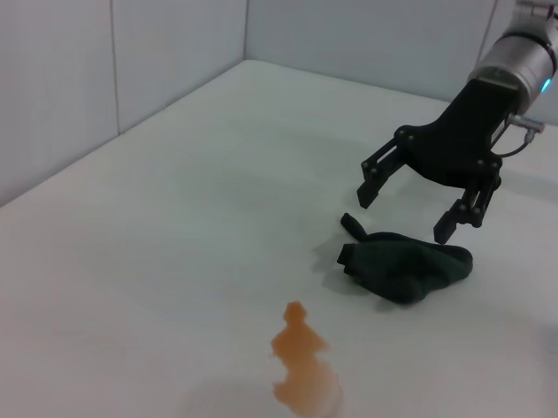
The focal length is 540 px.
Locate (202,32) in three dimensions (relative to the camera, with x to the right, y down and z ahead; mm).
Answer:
(-113, -263, 803)

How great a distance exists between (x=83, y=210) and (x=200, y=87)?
1.229ft

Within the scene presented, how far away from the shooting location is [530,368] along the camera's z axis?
0.429m

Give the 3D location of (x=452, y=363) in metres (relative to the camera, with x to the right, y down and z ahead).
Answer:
(0.135, 0.121, 0.424)

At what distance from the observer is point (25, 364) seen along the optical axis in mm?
373

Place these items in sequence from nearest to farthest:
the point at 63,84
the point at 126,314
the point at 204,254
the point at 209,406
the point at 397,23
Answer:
the point at 209,406, the point at 126,314, the point at 204,254, the point at 63,84, the point at 397,23

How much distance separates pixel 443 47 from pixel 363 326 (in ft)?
1.963

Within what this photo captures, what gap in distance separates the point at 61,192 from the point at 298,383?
0.322m

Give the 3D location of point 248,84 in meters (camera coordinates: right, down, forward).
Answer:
(-0.051, -0.204, 0.882)

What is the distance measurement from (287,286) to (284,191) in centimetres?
16.3

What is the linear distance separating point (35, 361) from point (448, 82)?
0.767 metres

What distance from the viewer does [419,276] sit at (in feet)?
1.591

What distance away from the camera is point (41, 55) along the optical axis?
517 mm

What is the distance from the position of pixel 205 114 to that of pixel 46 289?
0.390 meters

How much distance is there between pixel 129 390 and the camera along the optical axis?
1.201 ft

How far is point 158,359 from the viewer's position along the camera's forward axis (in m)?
0.390

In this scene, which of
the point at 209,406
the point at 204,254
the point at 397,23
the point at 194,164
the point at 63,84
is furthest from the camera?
the point at 397,23

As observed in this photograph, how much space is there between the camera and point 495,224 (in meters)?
0.605

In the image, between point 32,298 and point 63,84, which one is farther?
point 63,84

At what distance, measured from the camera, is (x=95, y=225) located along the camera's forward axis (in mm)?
514

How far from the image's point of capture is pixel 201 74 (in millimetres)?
841

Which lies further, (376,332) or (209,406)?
(376,332)
